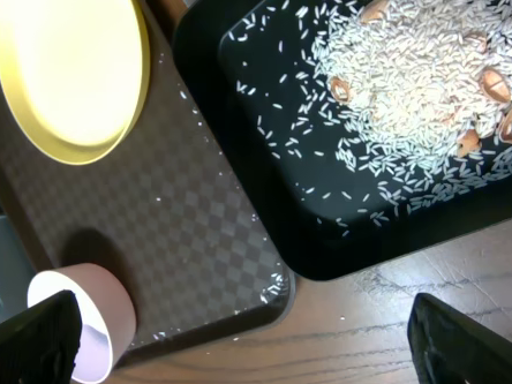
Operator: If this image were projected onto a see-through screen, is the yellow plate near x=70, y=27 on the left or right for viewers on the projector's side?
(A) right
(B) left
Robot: B
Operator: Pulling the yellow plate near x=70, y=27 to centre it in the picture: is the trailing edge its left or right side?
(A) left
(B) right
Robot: A
